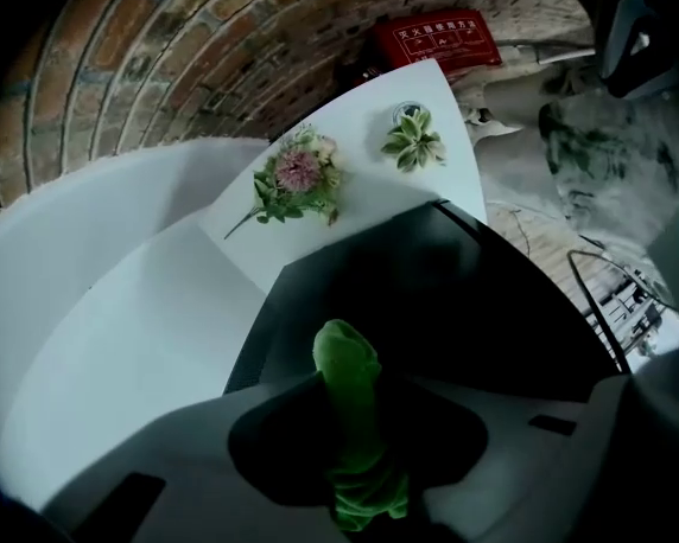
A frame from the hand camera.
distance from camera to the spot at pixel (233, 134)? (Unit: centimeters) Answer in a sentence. Relative to the camera, the spot at pixel (233, 134) sits at a depth of 50.5cm.
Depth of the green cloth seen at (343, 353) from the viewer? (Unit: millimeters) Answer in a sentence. The distance from the camera to the green cloth seen at (343, 353) is 85mm.
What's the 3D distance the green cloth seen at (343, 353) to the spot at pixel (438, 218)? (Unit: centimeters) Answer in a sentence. The segment joining the green cloth seen at (343, 353) and the spot at pixel (438, 218) has a length of 26.2cm.
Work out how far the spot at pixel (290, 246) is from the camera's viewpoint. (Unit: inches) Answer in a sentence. The z-distance from the camera to the spot at pixel (290, 246) is 16.0in.
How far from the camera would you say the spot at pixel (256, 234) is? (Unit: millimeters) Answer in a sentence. The spot at pixel (256, 234) sits 395mm from the camera.
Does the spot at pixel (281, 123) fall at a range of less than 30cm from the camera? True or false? false
